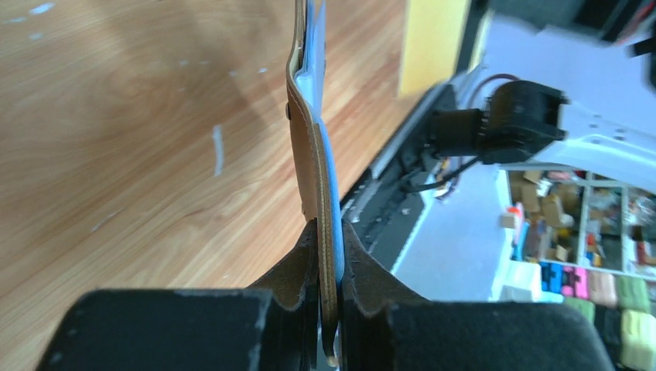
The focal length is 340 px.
what depth is the spot at <384, 58> at
In m, please. Leave out the unit. 0.38
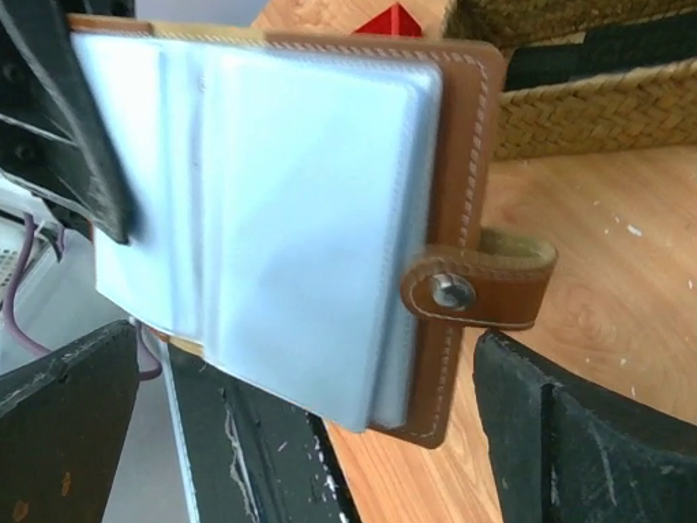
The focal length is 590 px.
what depth is the spot at <624, 387> at
In m, please. Leave out the unit. 0.27
